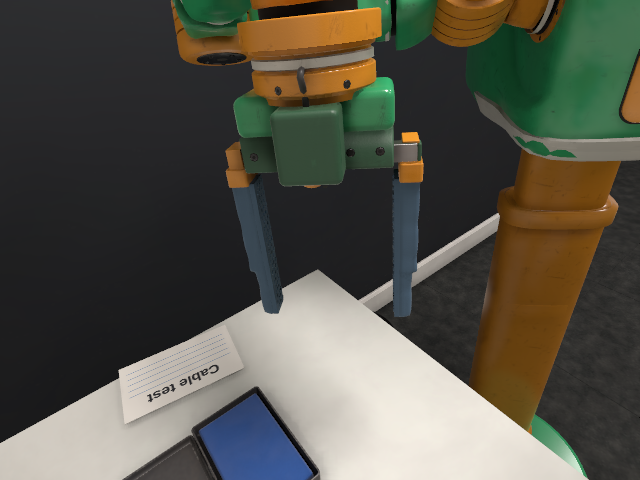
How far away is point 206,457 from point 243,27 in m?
0.34

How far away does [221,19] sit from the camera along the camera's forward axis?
0.28m

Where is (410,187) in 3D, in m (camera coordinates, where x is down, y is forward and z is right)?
(-0.029, 0.218, 0.050)

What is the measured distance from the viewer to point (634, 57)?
0.963ft

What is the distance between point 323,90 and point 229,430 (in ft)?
1.05

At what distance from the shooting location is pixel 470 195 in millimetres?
1685

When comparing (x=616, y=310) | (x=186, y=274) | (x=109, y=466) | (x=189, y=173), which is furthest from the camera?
(x=616, y=310)

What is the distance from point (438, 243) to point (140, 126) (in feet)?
4.18

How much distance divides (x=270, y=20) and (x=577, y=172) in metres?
0.52

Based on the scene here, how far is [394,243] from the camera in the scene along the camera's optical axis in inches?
9.38

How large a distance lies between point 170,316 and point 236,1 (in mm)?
912

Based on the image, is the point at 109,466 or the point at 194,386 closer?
the point at 109,466

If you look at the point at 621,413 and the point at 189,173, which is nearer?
the point at 189,173

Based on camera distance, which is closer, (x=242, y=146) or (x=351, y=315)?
(x=242, y=146)

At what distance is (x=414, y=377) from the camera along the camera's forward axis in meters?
0.41

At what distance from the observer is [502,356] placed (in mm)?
756

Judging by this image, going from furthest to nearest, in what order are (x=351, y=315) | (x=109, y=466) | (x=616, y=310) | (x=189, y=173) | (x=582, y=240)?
(x=616, y=310), (x=189, y=173), (x=582, y=240), (x=351, y=315), (x=109, y=466)

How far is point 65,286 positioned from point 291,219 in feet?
1.87

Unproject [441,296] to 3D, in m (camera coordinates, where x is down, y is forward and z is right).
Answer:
(0.233, 1.619, 0.501)

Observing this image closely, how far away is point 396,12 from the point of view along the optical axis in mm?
317

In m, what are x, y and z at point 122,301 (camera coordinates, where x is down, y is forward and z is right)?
(0.145, 0.926, -0.466)

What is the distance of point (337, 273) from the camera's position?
1.36 meters

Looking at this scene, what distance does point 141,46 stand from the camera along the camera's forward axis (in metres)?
0.74
